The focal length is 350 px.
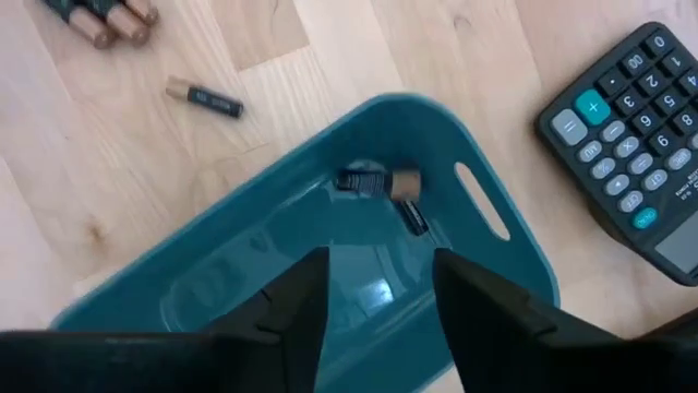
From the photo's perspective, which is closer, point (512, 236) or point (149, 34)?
point (512, 236)

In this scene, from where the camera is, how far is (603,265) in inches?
10.24

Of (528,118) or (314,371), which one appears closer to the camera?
(314,371)

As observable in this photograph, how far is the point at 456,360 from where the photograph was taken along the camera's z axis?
0.089m

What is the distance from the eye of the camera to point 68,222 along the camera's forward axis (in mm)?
205

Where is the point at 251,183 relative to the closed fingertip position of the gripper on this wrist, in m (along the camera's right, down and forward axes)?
(-0.051, -0.025, 0.033)

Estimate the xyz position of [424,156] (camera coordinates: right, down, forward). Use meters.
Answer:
(0.041, -0.023, 0.195)

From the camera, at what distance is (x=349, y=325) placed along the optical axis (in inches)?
9.06

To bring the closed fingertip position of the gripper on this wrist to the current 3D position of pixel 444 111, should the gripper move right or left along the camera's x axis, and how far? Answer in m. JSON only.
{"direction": "right", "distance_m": 0.029}

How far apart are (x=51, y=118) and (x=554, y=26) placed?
325mm

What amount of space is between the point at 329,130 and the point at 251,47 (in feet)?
0.349

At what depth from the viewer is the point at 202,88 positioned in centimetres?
20.5

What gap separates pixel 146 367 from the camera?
0.035m

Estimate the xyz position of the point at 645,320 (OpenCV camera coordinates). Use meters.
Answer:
(0.225, 0.093, 0.268)

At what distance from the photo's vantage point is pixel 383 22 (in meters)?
0.225

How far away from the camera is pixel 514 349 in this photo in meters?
0.064

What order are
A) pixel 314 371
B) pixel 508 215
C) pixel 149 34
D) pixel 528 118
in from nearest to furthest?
pixel 314 371 < pixel 508 215 < pixel 149 34 < pixel 528 118

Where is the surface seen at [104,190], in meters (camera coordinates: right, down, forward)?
(-0.146, -0.005, 0.207)

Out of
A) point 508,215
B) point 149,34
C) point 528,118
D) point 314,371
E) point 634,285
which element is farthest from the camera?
point 634,285

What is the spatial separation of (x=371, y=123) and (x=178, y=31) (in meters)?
0.134

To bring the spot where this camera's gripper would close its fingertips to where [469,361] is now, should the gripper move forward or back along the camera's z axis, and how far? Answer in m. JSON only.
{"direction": "back", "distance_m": 0.027}

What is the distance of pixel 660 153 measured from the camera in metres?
0.230

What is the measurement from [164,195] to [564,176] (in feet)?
0.882

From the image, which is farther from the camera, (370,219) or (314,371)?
(370,219)

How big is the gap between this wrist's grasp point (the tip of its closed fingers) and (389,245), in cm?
12.4

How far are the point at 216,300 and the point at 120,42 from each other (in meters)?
0.163

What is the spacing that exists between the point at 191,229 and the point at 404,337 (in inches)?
5.90
